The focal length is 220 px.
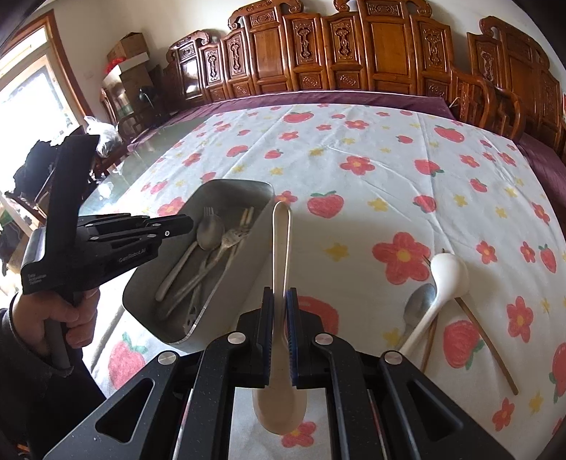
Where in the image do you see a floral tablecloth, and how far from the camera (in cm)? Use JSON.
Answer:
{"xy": [353, 177], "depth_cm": 32.4}

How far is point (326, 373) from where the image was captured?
6.3cm

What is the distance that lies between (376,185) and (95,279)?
341mm

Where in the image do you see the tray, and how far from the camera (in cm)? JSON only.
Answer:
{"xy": [257, 222], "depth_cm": 22.6}

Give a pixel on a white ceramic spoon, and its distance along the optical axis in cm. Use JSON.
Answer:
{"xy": [281, 235], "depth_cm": 14.6}

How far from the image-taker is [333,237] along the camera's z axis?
10.19 inches

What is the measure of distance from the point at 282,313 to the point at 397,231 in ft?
0.629

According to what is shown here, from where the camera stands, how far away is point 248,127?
554 mm

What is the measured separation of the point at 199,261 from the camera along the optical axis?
277mm

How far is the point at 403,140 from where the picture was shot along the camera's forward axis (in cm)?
37.2

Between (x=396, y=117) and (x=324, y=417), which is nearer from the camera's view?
(x=324, y=417)

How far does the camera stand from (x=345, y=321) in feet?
0.630

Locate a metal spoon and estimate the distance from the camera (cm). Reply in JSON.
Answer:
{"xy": [420, 300], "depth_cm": 17.3}

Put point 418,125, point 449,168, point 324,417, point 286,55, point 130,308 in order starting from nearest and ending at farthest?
point 324,417 → point 130,308 → point 449,168 → point 418,125 → point 286,55

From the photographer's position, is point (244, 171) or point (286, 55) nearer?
point (244, 171)

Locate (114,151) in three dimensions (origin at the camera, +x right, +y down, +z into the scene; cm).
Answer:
(-138.6, -66.6, 137.0)

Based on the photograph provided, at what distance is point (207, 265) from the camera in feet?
0.885

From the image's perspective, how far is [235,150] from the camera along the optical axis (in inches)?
18.55

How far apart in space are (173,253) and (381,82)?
121.6 cm

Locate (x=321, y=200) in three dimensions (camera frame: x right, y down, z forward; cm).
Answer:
(5.4, -4.0, 30.4)
